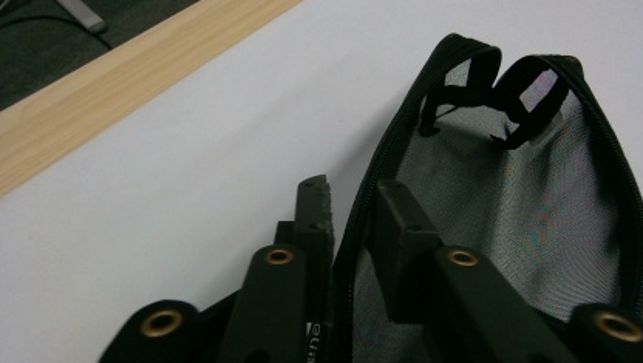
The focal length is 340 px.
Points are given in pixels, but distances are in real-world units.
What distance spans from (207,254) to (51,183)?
11.1cm

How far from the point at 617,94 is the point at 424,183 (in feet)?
0.50

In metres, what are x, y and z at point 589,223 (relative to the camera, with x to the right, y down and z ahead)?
(0.142, 0.022, 0.177)

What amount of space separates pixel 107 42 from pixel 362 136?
1774 millimetres

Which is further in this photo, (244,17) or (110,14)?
(110,14)

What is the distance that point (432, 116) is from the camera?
7.94 inches

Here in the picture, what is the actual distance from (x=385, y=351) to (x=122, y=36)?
1.86 meters

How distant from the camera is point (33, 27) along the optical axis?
5.243ft

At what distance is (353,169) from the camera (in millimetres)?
199

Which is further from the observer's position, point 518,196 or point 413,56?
point 413,56

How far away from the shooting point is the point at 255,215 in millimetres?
185

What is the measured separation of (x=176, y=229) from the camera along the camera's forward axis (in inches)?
7.18

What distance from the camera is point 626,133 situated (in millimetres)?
206

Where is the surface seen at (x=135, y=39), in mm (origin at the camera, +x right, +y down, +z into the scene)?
(-167, -128, 298)

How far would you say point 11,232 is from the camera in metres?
0.18

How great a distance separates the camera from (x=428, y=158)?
0.20 metres

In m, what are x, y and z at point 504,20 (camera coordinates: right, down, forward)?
(0.143, -0.126, 0.261)

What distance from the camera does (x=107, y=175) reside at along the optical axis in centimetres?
20.0

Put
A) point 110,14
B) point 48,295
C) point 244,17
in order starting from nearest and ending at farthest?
point 48,295 < point 244,17 < point 110,14

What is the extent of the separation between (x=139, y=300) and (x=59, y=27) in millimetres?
2018

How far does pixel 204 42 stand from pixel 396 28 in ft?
0.54

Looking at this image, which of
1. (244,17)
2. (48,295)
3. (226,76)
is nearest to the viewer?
(48,295)

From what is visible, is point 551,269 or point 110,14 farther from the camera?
point 110,14
